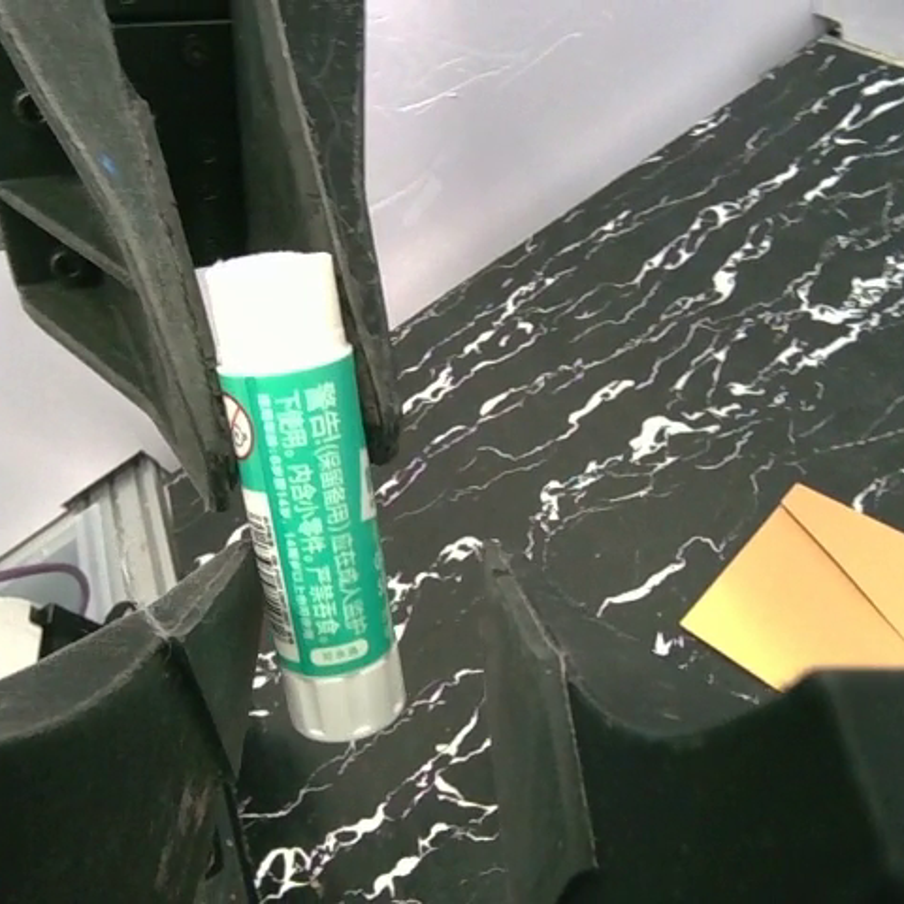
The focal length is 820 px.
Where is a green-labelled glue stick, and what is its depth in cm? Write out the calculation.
Pixel: (298, 511)
Edges: (263, 253), (364, 736)
Size in the image = √((364 − 263)² + (736 − 253)²) = 493 px
Real size ≈ 7.5 cm
Distance from the camera = focal length × real size ÷ size in the image = 820 × 7.5 ÷ 493 = 12.5 cm
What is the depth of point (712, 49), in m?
0.728
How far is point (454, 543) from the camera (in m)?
0.561
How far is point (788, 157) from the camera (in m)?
0.636
